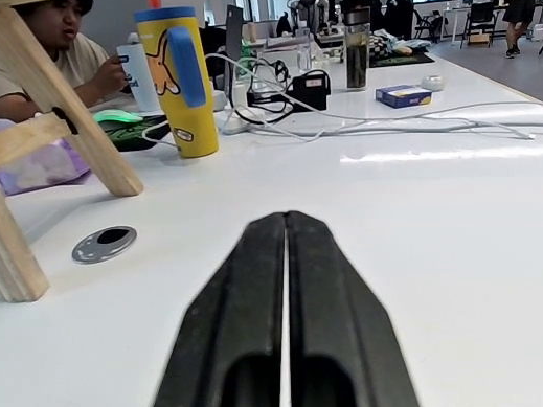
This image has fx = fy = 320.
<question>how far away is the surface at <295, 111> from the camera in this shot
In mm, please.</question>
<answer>Roughly 713 millimeters</answer>
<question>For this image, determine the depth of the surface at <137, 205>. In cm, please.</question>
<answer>Roughly 38.7 centimeters</answer>
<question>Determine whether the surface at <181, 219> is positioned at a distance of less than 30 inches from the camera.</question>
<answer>Yep</answer>
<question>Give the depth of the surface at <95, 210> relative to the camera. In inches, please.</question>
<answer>Roughly 15.2 inches</answer>
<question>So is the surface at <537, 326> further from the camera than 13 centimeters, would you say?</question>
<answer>Yep</answer>
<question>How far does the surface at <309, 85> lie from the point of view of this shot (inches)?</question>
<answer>Roughly 26.5 inches</answer>
